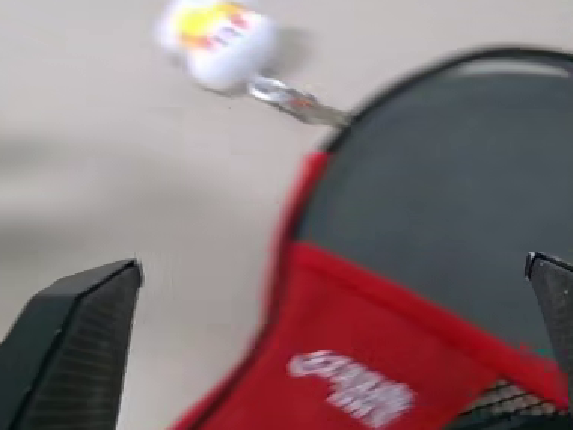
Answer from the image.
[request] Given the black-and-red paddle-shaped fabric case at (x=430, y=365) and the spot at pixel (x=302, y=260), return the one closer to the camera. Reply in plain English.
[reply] That's the black-and-red paddle-shaped fabric case at (x=430, y=365).
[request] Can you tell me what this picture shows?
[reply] A black-and-red case with white lettering and a small white charm attached lies on a pale surface, with dark gripper fingers at the left and right edges.
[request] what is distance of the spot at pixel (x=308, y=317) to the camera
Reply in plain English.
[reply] It's roughly 8.0 in from the lens.
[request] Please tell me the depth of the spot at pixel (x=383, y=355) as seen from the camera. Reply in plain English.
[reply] It's about 7.4 in away.
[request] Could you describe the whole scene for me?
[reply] A case with a rounded dark grey or black section and a red section with white lettering rests on a pale, plain surface. A white charm with yellow and red markings hangs off its edge on a shiny link. Dark gripper fingers poke in from the left and right sides, and the image is rather blurry.
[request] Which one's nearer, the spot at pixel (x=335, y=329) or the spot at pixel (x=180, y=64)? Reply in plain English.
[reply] I'd say the spot at pixel (x=335, y=329).
